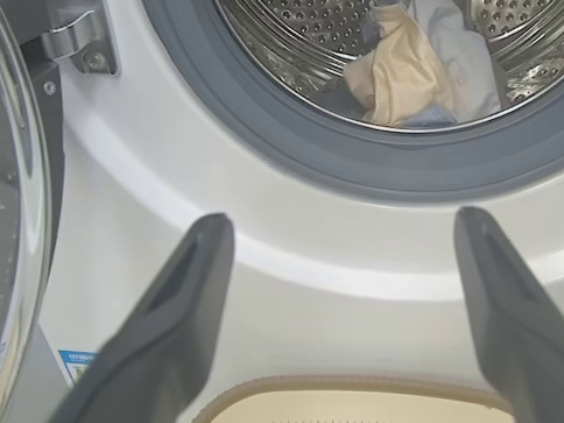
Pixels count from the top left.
Q1. Please compute the straight-line distance between the surface at column 260, row 239 and the surface at column 160, row 87. I need it in millimeters. Leave out the unit.
A1. 127

Q2. Between the surface at column 550, row 211 and the surface at column 432, row 212, how far is it? I need it in millimeters. Leave out the unit.
A2. 77

Q3. Where along the depth axis is the surface at column 421, row 184, counting from the camera? I need it in millimeters. Leave out the unit.
A3. 373

Q4. Depth check: is the surface at column 522, row 230 in front of the surface at column 386, row 333 from the camera's point of view? True or false?
A4. True

Q5. What's the distance from my viewpoint to the surface at column 260, row 239? I need it in millimeters. Leave out the unit.
A5. 412

